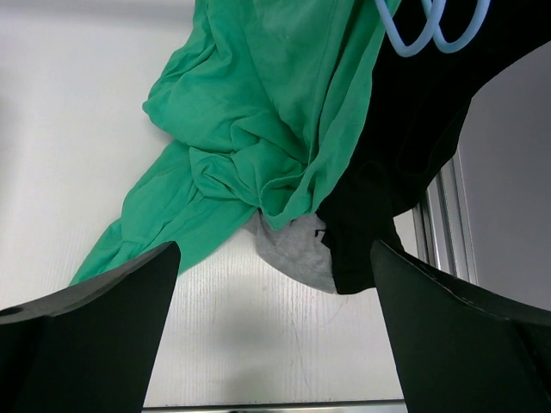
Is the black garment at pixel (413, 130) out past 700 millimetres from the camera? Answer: no
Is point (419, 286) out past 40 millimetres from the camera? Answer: yes
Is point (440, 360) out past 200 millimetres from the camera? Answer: no
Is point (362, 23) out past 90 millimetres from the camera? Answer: yes
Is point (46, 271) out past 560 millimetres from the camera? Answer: no
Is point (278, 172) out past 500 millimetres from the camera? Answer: no
